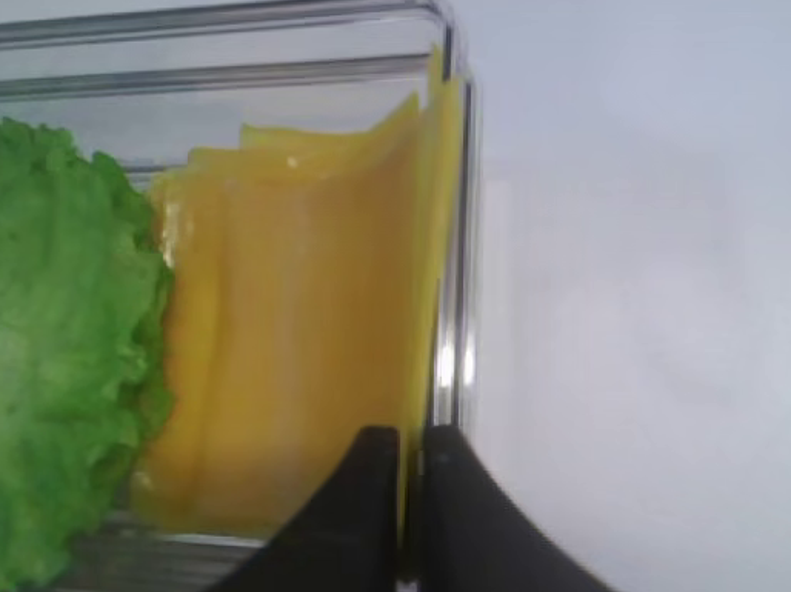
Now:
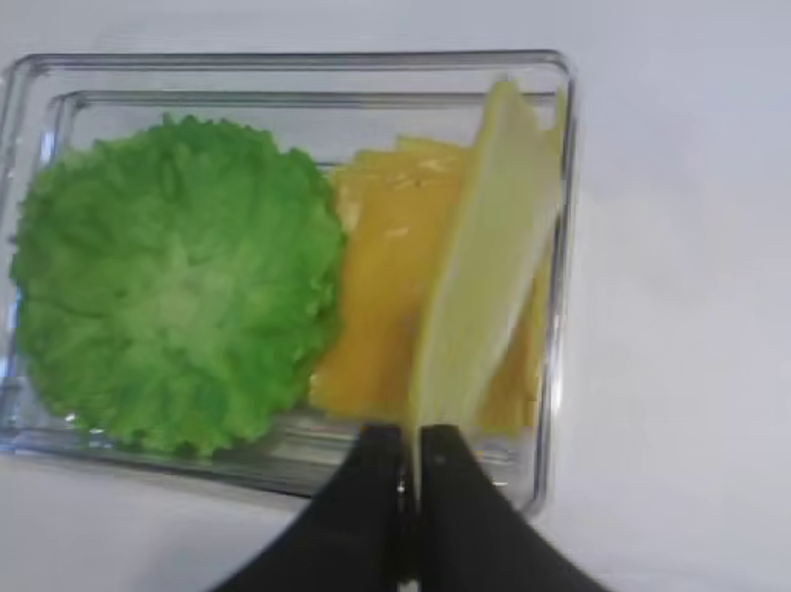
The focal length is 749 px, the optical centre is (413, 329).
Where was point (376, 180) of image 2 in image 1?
[214, 191]
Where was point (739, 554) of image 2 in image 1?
out of view
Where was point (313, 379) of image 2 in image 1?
[138, 478]
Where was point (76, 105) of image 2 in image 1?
out of view
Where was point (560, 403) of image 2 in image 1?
hidden
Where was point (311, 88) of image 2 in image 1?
[146, 69]
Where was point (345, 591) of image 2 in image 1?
on the gripper
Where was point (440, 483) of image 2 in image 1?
on the gripper
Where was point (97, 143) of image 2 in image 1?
out of view
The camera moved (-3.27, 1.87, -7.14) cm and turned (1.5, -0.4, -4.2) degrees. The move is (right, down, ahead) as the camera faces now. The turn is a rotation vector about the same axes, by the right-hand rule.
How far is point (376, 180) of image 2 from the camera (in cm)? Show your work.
In image 1: (214, 191)
Lens distortion: small
With the camera's turn undone = (214, 191) rotated by (-1.5, 0.4, 4.2) degrees = (230, 198)
Shift in x = 230 - 376 = -146 px
Pixels from centre = 230 - 413 = -183 px
Depth = (focal length * move right - pixels from centre * move ahead) / shift = (749 * (-3.27) - (-183) * (-7.14)) / (-146) = (-2449.23 - 1306.62) / (-146) = -3755.85 / (-146) = 25.7 cm
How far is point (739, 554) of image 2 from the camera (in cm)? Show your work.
In image 1: out of view, so can't triangulate
Depth by eye ~ 24.0 cm
